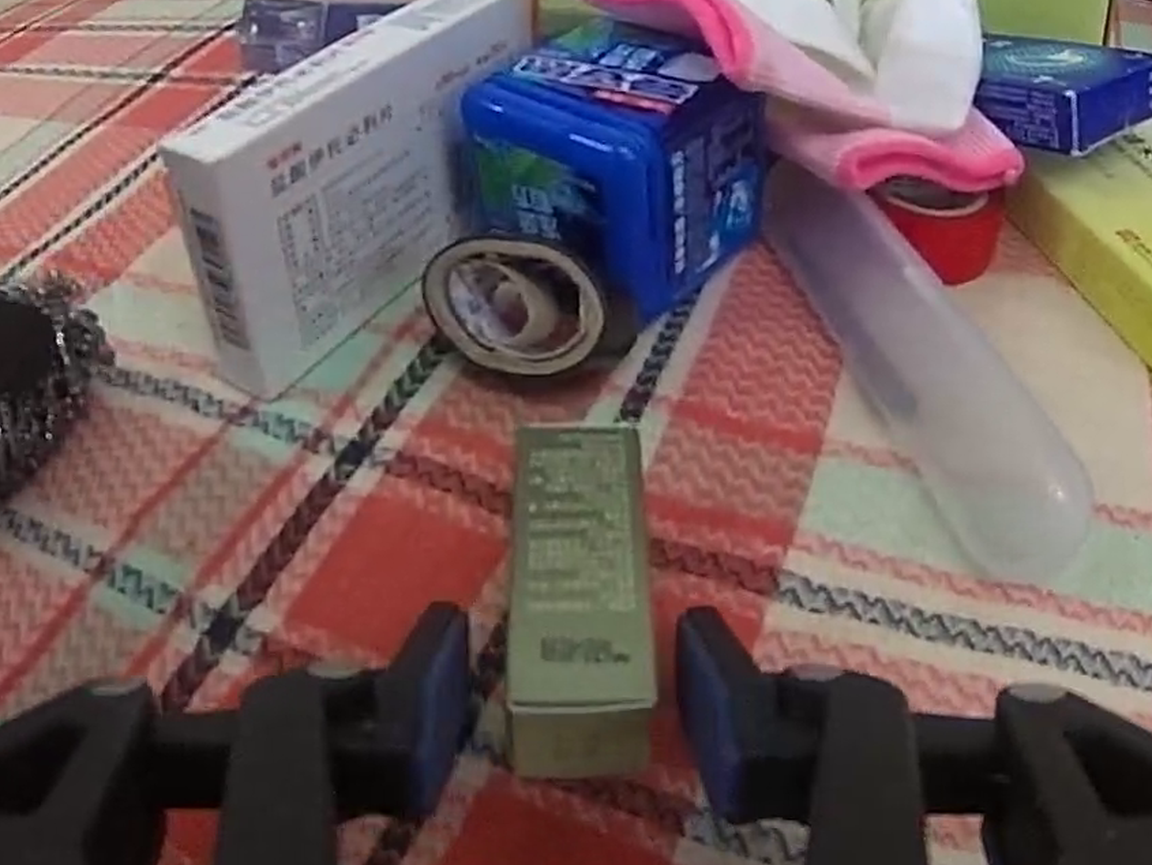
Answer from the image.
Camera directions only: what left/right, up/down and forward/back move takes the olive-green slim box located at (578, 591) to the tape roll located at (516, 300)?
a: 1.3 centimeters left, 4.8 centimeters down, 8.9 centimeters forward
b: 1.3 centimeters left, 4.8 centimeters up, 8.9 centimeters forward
b

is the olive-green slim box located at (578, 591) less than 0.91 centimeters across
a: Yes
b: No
b

